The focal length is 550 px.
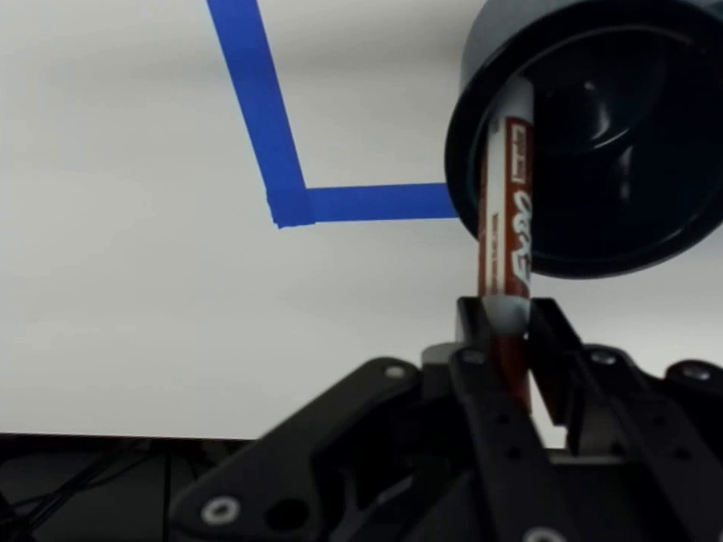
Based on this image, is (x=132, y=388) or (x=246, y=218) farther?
(x=132, y=388)

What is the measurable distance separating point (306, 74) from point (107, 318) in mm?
257

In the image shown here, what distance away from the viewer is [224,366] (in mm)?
445

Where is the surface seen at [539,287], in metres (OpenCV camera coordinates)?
(0.113, 0.011, 0.343)

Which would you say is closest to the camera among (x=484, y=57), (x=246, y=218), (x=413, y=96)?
(x=484, y=57)

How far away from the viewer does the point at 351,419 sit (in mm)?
104

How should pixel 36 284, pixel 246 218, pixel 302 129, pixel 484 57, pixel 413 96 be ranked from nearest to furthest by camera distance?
pixel 484 57 < pixel 413 96 < pixel 302 129 < pixel 246 218 < pixel 36 284

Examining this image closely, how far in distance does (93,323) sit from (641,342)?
1.300ft

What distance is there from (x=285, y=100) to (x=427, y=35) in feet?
0.260

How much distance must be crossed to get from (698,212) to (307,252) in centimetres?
22.4

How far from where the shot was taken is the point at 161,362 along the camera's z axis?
0.453 meters

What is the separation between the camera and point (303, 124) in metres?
0.294

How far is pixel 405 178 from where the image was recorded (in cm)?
30.6

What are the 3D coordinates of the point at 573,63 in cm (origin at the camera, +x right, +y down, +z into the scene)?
(9.1, -8.9, 23.2)

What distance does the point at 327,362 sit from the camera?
42.4 centimetres

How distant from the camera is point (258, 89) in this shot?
0.286 m

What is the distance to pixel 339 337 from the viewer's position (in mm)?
404

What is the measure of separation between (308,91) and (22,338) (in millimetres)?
330

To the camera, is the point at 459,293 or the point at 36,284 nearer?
the point at 459,293

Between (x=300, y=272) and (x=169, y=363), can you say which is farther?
(x=169, y=363)

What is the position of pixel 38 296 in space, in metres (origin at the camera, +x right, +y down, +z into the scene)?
(-0.233, 0.019, 0.421)

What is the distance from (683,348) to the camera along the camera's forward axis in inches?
14.09

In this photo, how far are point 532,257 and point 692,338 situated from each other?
0.683ft
